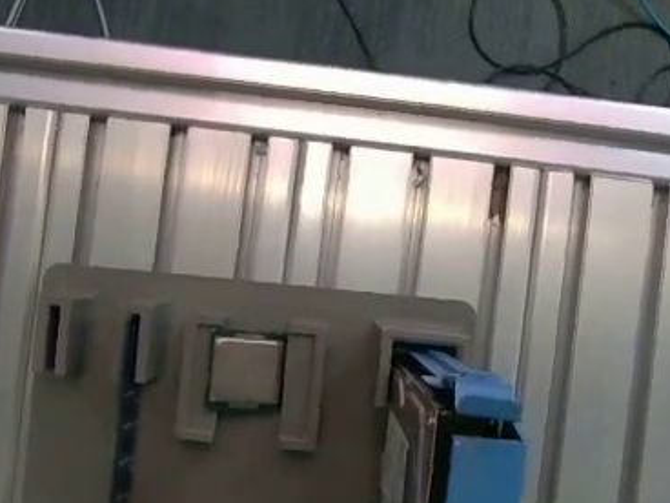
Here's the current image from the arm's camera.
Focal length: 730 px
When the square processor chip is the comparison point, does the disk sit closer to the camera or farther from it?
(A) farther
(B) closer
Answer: (B) closer
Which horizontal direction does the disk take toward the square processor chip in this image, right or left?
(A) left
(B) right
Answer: (A) left
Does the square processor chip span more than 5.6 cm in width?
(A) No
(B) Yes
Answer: (A) No
